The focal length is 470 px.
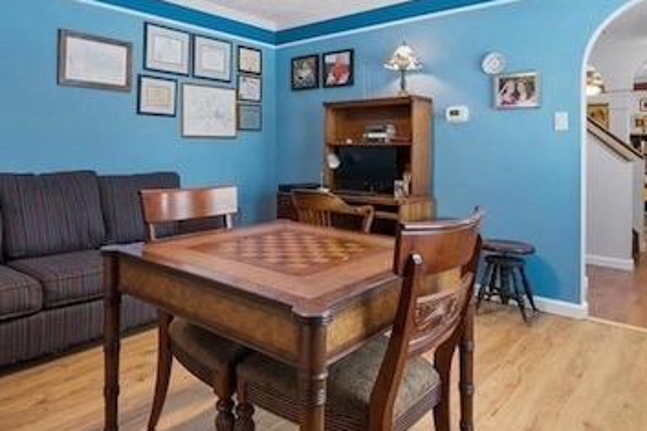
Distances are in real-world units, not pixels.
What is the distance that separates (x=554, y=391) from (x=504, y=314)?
3.52 ft

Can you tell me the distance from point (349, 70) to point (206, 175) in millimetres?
1655

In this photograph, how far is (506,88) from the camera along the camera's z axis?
3565 millimetres

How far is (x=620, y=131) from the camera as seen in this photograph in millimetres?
5724

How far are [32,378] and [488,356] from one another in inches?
92.8

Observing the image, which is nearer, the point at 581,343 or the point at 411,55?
the point at 581,343

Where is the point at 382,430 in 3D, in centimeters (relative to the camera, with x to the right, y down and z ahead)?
(13, 51, 125)

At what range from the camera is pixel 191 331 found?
1.65 meters

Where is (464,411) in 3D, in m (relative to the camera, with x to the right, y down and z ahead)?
(0.47, 0.65, 1.77)

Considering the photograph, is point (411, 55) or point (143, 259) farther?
point (411, 55)

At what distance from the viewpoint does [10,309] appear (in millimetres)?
2208

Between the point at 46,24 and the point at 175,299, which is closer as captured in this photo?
the point at 175,299

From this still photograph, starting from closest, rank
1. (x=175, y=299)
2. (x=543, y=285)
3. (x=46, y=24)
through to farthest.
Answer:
(x=175, y=299)
(x=46, y=24)
(x=543, y=285)

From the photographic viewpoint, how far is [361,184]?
13.6 ft

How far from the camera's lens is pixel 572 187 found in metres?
3.41

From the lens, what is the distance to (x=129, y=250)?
1561 mm

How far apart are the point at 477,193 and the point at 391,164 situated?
694 mm

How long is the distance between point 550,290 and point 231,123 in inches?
116

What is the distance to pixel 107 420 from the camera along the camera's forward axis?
1630 millimetres

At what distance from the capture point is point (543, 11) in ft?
11.0

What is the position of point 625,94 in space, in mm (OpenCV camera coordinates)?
(3411, -1427, 5643)

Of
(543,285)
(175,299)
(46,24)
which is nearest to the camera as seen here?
(175,299)

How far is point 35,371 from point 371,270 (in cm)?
195
